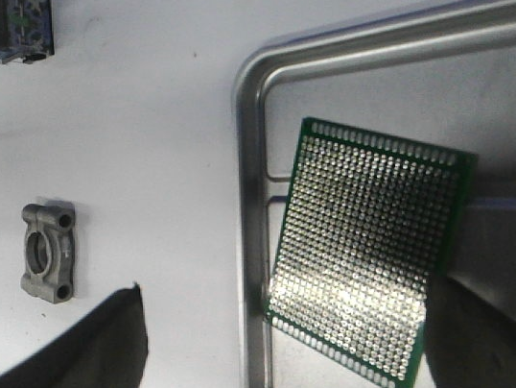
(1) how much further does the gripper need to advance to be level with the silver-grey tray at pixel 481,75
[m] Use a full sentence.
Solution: The forward offset of the silver-grey tray at pixel 481,75 from the gripper's fingertips along the tool axis is 0.038 m.
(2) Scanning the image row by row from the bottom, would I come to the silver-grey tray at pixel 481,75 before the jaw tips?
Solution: No.
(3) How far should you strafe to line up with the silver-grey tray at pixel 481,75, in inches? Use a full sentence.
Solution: The off-center distance of the silver-grey tray at pixel 481,75 from the gripper centerline is 2.1 in right.
